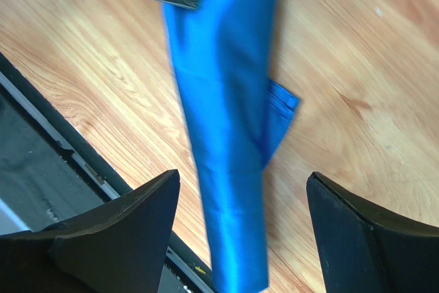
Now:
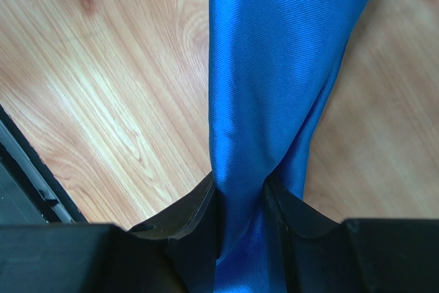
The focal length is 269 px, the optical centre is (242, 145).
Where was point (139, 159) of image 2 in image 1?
[121, 78]
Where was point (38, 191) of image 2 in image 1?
[56, 141]
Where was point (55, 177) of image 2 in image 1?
[65, 119]
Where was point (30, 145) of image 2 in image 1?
[43, 97]
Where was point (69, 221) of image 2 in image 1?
[83, 160]
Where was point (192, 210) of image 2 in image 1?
on the gripper
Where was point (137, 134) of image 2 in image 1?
[116, 57]
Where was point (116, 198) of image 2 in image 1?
[111, 119]
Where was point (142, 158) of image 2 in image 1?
[122, 75]
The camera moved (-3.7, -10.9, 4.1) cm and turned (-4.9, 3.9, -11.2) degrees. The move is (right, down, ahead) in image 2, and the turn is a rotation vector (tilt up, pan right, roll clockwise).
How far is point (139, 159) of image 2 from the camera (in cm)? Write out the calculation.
Match in image 1: (121, 78)
Lens distortion: small
With the camera's turn undone = (121, 78) rotated by (4.9, -3.9, 11.2) degrees = (113, 25)
Parallax in y = 25 - 159 = -134 px
Pixels from centre = 25 - 145 = -120 px
Depth = (focal length · move down - pixels from centre · move ahead) / parallax = (269 · (-10.9) - (-120) · 4.1) / (-134) = (-2932.1 - (-492)) / (-134) = -2440.1 / (-134) = 18.2 cm
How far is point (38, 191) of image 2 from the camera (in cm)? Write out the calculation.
Match in image 1: (56, 141)
Lens distortion: small
With the camera's turn undone = (56, 141) rotated by (4.9, -3.9, 11.2) degrees = (32, 77)
Parallax in y = 77 - 191 = -114 px
Pixels from centre = 77 - 145 = -68 px
Depth = (focal length · move down - pixels from centre · move ahead) / parallax = (269 · (-10.9) - (-68) · 4.1) / (-114) = (-2932.1 - (-278.8)) / (-114) = -2653.3 / (-114) = 23.3 cm
